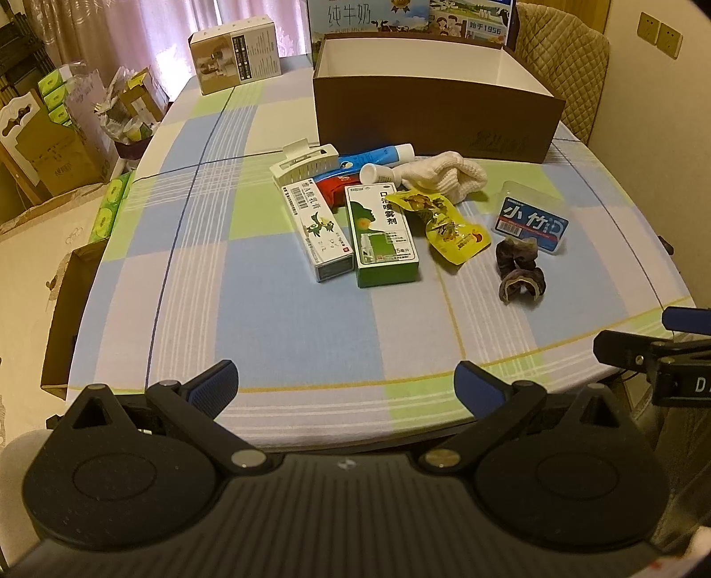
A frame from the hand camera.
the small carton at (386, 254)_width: 5.5 centimeters
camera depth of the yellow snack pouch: 33.4 centimeters
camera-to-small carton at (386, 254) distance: 29.8 centimeters
